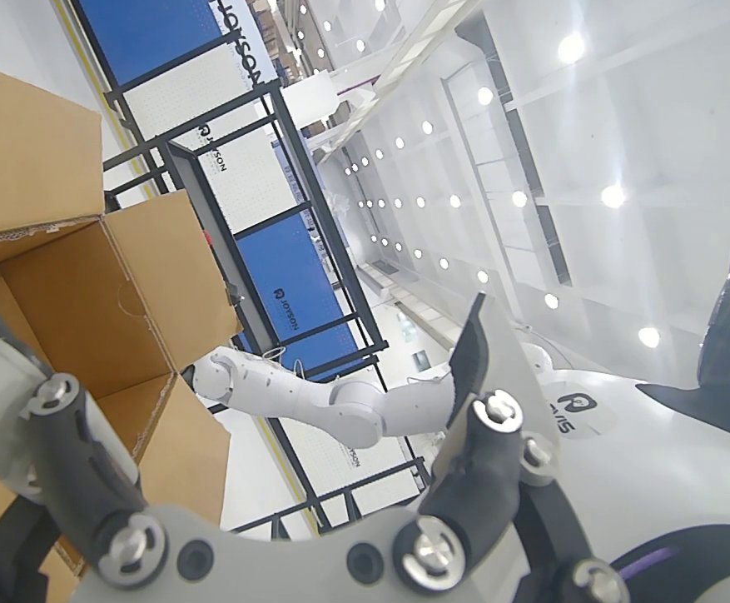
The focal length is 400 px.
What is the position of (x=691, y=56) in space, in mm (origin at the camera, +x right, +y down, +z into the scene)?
(2831, -2112, 3681)

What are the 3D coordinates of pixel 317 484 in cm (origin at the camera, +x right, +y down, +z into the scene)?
(-41.9, 163.0, 360.3)

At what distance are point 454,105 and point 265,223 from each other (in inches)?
145.53

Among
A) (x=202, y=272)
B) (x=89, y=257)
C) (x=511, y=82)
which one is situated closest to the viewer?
(x=89, y=257)

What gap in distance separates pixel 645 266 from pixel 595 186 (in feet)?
3.278

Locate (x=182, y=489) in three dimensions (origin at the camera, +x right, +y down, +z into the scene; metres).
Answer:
(-0.184, 0.194, 0.386)

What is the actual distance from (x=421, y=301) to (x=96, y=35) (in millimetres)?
5497

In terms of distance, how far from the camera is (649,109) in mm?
4117

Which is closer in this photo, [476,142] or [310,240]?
[310,240]

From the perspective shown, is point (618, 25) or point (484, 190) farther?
point (484, 190)

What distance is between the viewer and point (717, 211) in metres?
4.039

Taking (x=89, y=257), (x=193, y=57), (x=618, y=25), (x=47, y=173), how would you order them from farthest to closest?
(x=618, y=25)
(x=193, y=57)
(x=89, y=257)
(x=47, y=173)

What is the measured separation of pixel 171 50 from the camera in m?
2.684

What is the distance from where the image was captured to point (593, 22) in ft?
13.491

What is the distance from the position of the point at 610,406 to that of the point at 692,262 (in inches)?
193.94

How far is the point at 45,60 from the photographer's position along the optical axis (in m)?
1.876

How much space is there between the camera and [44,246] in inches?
16.70

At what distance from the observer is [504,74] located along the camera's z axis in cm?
500.7

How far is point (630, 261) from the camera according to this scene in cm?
485.4

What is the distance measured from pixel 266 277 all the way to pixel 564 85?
3.846 m

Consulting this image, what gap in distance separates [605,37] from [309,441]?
4766 mm

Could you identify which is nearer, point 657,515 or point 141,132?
point 657,515

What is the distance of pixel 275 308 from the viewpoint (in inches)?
131.02
